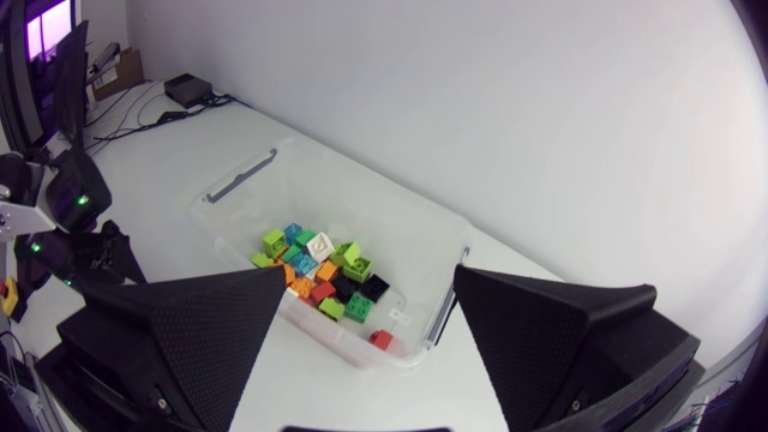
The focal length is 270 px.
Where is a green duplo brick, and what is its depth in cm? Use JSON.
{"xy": [345, 253], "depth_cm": 37.2}
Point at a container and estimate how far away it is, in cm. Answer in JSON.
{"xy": [300, 185], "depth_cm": 39.2}
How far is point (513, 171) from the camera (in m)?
0.46
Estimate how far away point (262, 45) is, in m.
0.61
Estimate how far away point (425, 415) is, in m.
0.28
